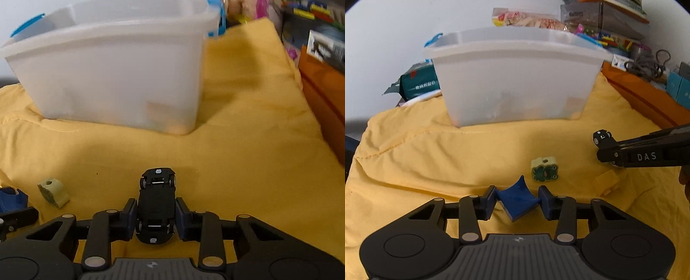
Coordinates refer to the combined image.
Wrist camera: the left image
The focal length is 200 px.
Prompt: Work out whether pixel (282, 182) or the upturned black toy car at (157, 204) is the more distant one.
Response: Pixel (282, 182)

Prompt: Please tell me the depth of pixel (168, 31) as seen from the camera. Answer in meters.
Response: 0.132 meters

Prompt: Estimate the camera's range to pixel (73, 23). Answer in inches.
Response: 11.4 inches

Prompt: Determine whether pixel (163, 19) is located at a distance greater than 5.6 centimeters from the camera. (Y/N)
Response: Y

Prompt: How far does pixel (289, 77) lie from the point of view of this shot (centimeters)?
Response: 27.0 centimeters

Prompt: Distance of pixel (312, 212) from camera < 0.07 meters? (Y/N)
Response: N

